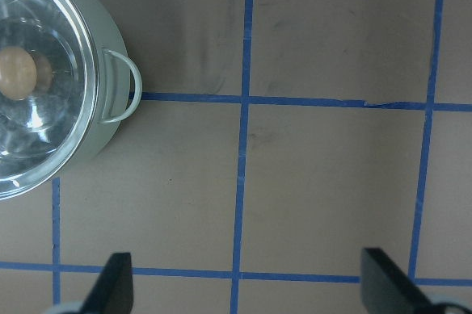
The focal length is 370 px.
Up or down, and how much, to bring the fingers in line with the lid at 25,79 in the wrist camera picture? Roughly is fine. Tell me briefly.
=> About 80 mm up.
How far forward until the jaws are level with the lid at 25,79? Roughly is fine. Answer in a sentence.
=> The lid at 25,79 is 251 mm ahead.
teleop check: sideways distance from claw to the lid at 25,79? Roughly is fine. Tell me briefly.
=> 217 mm to the left.
